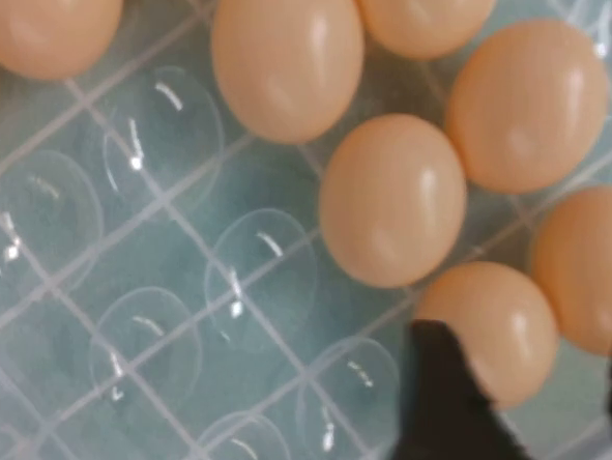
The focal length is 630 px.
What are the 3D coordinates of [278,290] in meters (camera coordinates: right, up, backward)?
(-0.010, -0.021, -0.214)

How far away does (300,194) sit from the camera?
8.25 inches

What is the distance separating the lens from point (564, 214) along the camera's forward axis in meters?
0.187

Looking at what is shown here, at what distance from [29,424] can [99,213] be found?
3.13 inches

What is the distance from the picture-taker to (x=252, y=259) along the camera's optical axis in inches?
8.35

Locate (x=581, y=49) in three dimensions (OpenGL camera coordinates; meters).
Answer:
(0.072, 0.047, -0.167)

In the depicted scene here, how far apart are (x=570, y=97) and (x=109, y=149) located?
0.139 metres

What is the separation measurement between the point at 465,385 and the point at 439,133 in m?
0.105

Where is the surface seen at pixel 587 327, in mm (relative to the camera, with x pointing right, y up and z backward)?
(81, -28, -184)

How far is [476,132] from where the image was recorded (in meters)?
0.173

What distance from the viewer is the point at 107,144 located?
20.6 cm

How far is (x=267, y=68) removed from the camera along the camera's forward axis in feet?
0.534

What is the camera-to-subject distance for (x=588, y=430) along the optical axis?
0.227m

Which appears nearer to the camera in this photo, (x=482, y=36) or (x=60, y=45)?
(x=60, y=45)

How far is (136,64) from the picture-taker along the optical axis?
0.665 feet

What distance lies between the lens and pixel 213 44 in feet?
0.559

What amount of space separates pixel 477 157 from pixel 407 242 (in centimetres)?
3.2

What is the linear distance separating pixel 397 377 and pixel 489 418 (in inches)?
5.70

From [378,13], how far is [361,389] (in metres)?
0.124

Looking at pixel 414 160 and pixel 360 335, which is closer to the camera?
pixel 414 160

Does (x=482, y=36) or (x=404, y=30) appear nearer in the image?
(x=404, y=30)
